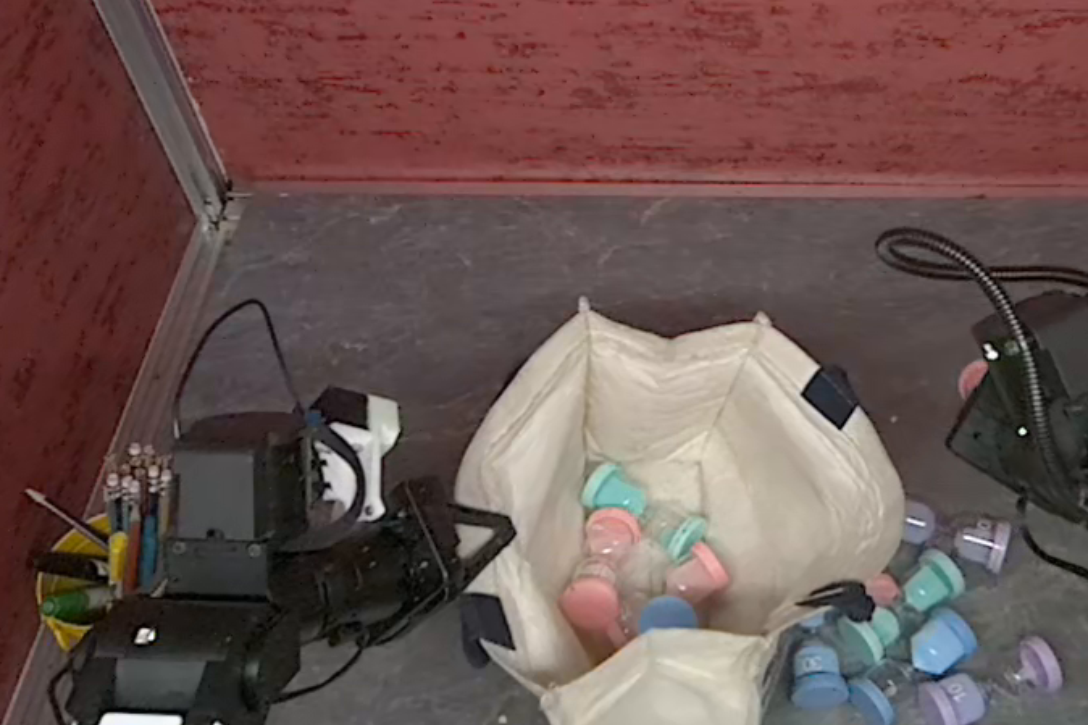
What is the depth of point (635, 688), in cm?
70.2
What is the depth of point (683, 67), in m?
1.133
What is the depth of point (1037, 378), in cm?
62.3
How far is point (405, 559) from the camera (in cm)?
66.5
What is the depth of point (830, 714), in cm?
88.3
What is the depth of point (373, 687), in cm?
89.8
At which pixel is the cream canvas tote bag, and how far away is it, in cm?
(727, 420), 96.5 cm
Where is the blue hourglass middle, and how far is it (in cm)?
(945, 641), 89.4 cm
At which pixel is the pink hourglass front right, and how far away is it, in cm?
(598, 606), 87.1 cm
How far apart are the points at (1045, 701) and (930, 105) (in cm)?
58.1
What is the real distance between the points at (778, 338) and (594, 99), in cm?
44.9
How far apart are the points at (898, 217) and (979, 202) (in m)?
0.095
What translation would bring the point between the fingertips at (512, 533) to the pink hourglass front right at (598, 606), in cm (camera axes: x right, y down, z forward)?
4.4, 7.6, 11.2
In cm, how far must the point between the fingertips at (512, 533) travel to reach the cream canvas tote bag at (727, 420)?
25.5
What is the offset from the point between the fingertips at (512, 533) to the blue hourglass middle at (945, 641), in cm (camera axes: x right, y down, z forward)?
30.8, 11.0, 13.5
